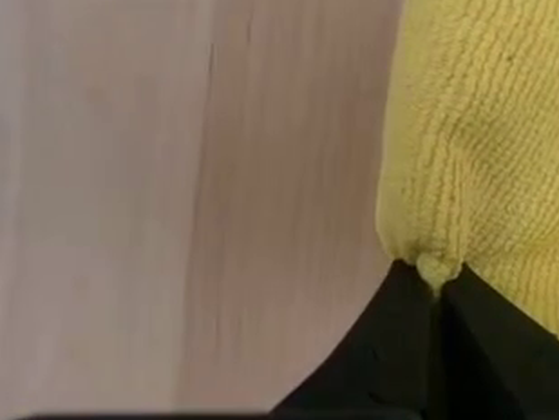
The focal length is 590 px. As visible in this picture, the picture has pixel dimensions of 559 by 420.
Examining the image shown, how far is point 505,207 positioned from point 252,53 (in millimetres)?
85

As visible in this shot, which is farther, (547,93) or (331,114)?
(331,114)

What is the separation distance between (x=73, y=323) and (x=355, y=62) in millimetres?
108

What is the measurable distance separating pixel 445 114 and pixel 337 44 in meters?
0.070

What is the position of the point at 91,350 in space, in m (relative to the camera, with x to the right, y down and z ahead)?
(-0.053, 0.040, 0.179)

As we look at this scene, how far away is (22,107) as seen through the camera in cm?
17.0

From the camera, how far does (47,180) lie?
172 mm

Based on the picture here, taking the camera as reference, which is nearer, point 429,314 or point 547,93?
point 429,314

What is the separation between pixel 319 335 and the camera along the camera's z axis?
0.171 meters

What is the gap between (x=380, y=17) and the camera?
0.505 ft

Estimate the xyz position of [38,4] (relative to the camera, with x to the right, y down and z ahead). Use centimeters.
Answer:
(-6.2, -5.4, 16.5)

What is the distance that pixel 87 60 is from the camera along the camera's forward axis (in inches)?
6.53

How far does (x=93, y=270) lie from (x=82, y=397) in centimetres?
3.8

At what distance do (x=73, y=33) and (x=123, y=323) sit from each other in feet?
0.264

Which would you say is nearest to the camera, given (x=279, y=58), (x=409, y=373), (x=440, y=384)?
(x=409, y=373)

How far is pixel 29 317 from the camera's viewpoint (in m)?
0.180

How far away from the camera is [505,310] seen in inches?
3.09

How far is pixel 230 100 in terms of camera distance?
0.163m

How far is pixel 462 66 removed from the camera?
0.306ft

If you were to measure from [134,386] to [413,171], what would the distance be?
120 mm

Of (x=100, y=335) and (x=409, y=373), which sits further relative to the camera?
(x=100, y=335)

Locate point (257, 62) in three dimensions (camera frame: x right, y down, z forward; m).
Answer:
(-0.005, -0.040, 0.160)

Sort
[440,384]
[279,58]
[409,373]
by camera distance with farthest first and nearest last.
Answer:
[279,58] > [440,384] > [409,373]
